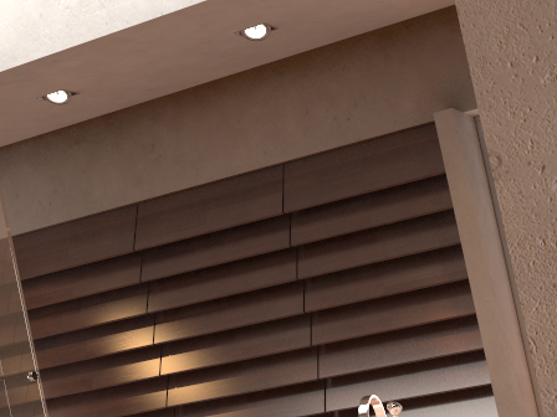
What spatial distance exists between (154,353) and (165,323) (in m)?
0.20

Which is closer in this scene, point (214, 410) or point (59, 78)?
point (59, 78)

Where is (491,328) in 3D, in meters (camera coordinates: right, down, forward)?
(1.08, 0.61, 5.53)

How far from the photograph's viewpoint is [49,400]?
687 cm

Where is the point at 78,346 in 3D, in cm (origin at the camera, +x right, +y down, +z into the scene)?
(-123, 85, 673)

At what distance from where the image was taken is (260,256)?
633 centimetres

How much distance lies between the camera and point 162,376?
21.5 ft

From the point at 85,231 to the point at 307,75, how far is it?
172cm

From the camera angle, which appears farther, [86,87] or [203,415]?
[203,415]

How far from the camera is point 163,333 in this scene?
21.3ft

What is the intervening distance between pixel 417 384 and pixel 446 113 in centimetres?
145

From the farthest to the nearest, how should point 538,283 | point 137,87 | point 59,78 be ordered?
point 137,87
point 59,78
point 538,283

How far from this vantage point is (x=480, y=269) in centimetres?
556

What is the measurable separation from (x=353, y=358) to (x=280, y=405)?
0.53m

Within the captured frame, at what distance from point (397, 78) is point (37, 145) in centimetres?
233

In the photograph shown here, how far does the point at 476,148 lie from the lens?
597 centimetres

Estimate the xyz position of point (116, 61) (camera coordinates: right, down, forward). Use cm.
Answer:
(-78, -70, 534)

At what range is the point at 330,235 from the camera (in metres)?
6.05

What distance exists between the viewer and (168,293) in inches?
256

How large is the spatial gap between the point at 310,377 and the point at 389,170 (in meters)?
1.23

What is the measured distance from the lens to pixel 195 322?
6.42m

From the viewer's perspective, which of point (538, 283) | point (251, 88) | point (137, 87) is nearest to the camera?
point (538, 283)
